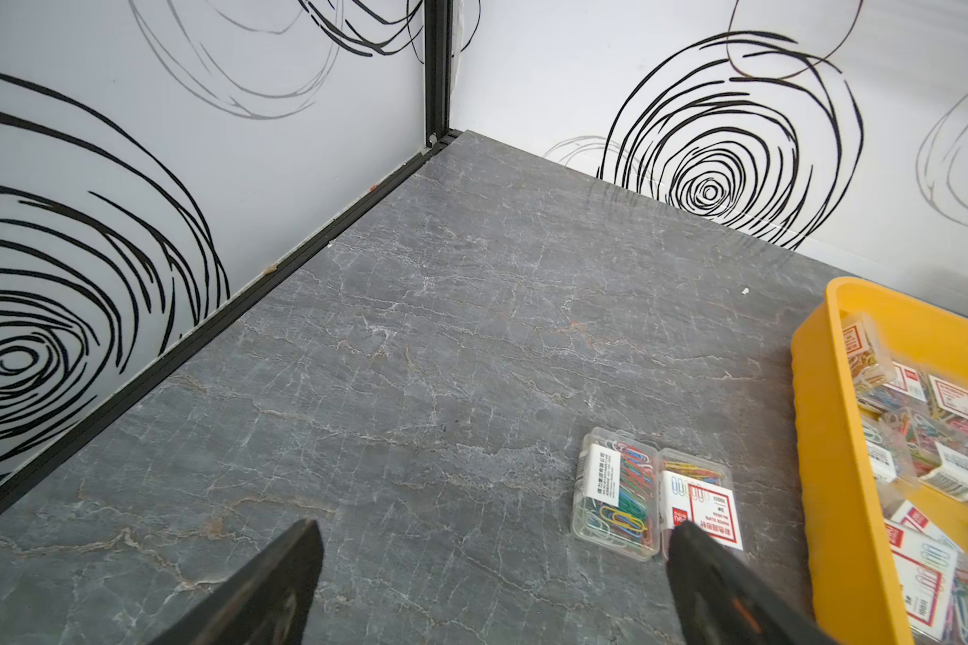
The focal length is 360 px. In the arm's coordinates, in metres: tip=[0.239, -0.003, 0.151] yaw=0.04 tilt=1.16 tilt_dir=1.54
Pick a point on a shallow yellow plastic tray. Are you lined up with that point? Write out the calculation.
Shallow yellow plastic tray: pixel (859, 604)
Spot straight below the gripper: (453, 593)
Error right in the picture ≈ 0.210 m
Error up in the picture ≈ -0.007 m
Picture right, in the arm's axes = (cos(yaw), sin(yaw)) = (cos(0.04), sin(0.04)) = (0.999, 0.040)
Picture up, in the arm's axes = (-sin(yaw), cos(yaw)) = (-0.040, 0.999)
Move = error right × picture right + error up × picture up = 0.210 × (0.999, 0.040) + (-0.007) × (-0.040, 0.999) = (0.210, 0.001) m
New position = tip + move = (0.239, -0.003) + (0.210, 0.001) = (0.449, -0.002) m
Length of the move = √(0.210² + 0.001²) = 0.210 m
Lined up (within 0.02 m)? 0.210 ≥ 0.02, so no
